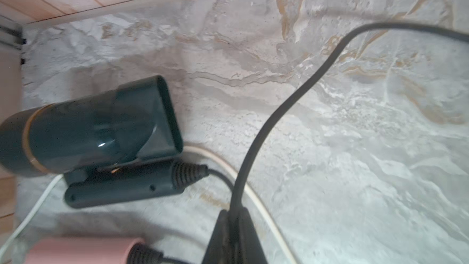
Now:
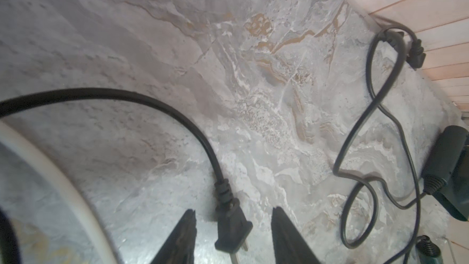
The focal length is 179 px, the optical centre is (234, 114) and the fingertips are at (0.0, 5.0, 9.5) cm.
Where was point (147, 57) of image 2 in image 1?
[263, 106]
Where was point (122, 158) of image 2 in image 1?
[266, 167]
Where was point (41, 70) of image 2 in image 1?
[224, 131]
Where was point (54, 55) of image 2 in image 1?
[227, 123]
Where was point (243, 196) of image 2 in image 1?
[373, 191]
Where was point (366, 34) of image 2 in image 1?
out of view
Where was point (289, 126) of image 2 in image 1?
[410, 114]
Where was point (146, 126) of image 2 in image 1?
[274, 146]
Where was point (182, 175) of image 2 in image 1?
[307, 175]
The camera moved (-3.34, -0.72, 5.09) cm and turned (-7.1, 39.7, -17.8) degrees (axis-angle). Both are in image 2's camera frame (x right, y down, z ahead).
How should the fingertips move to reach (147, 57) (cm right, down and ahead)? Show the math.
In image 1: (263, 106)
Lens distortion: small, but non-square pixels can throw off triangulation
Estimated depth ~ 10.3 cm
Right of the camera ~ -5.0 cm
Down from the camera ~ -3.1 cm
Offset = (right, down, depth) - fingertips = (-5.0, -3.1, 10.3) - (0.0, 5.0, 9.5) = (-5.0, -8.1, 0.8) cm
If I closed now, would that point be between the fingertips? no
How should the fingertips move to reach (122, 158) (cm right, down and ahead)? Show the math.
In image 1: (266, 167)
Lens distortion: small, but non-square pixels can throw off triangulation
Estimated depth ~ 10.1 cm
Right of the camera ~ -6.3 cm
Down from the camera ~ 2.3 cm
Offset = (right, down, depth) - fingertips = (-6.3, 2.3, 10.1) - (0.0, 5.0, 9.5) = (-6.3, -2.7, 0.6) cm
If I closed now, would that point be between the fingertips? no
